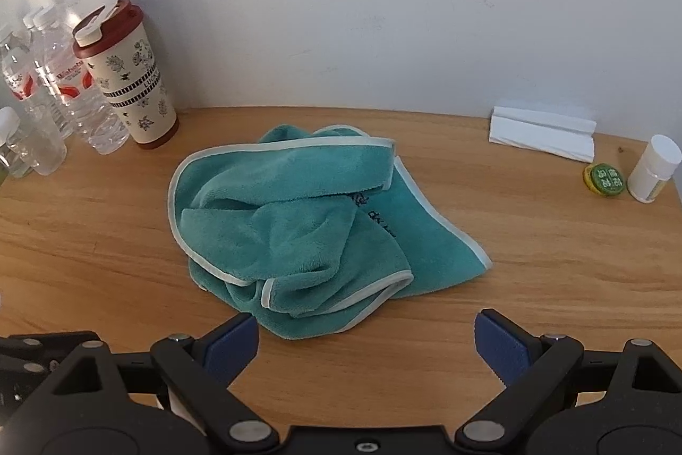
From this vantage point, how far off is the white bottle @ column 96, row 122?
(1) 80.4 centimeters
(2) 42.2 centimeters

2

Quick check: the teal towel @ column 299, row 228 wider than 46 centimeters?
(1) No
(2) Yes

1

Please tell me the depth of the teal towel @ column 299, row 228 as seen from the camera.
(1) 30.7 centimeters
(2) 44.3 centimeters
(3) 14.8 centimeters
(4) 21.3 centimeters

1

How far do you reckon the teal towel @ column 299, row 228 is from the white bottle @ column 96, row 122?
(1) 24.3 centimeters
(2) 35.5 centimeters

2

